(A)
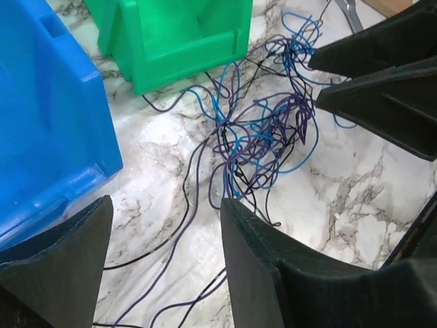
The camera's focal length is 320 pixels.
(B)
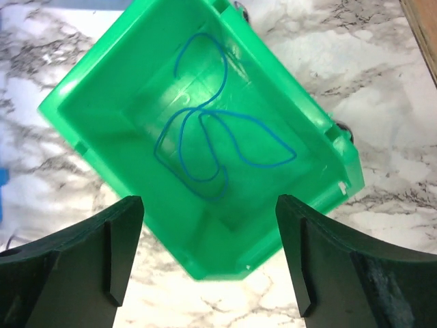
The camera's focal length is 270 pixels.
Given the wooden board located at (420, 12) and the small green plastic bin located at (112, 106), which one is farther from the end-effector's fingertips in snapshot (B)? The wooden board.
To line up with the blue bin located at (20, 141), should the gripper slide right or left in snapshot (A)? Left.
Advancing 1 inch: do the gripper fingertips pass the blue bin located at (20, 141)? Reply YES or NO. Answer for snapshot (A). NO.
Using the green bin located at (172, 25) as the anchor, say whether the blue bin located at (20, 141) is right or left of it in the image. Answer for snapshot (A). Left.
